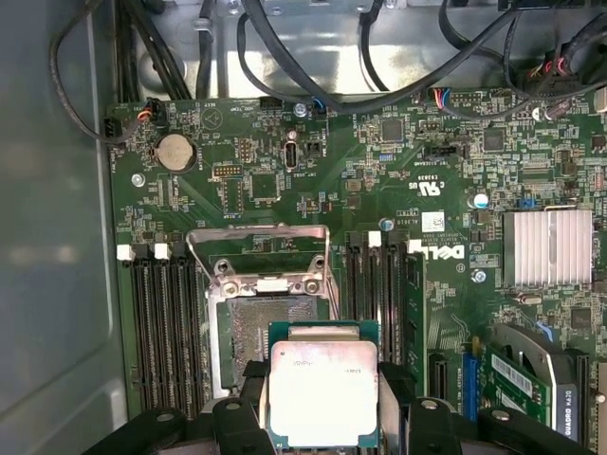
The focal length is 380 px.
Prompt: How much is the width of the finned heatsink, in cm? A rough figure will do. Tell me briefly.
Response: The finned heatsink: about 5 centimeters.

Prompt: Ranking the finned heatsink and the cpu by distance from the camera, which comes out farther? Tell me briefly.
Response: Looks like the finned heatsink.

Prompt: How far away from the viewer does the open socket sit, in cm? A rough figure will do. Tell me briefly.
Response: Close to 22 centimeters.

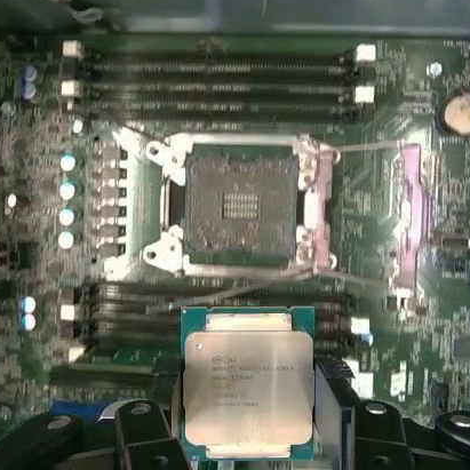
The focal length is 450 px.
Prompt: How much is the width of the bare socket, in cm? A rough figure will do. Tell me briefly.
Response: The bare socket: about 6 centimeters.

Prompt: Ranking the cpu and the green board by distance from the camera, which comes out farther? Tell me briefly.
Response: Looks like the green board.

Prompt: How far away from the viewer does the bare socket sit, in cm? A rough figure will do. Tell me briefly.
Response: Close to 24 centimeters.

